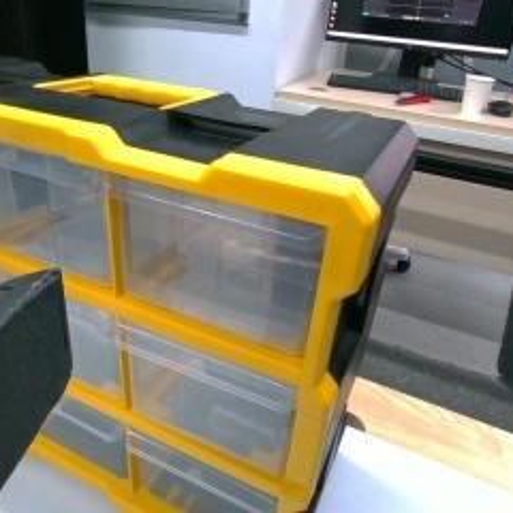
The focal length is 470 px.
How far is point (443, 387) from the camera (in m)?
1.38
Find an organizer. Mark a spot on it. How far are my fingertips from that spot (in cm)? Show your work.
Where the fingertips would meet: pixel (279, 283), depth ~ 11.2 cm
Organizer: pixel (204, 206), depth ~ 21.0 cm
Forward = object depth - fingertip depth = 21.0 - 11.2 = 9.8 cm
Right of the fingertips ~ -2.6 cm
Down from the fingertips ~ -2.9 cm
Total distance = sqrt(forward**2 + right**2 + down**2) = sqrt(9.8**2 + (-2.6)**2 + (-2.9)**2) = 10.5 cm
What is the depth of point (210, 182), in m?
0.20
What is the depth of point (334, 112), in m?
0.30
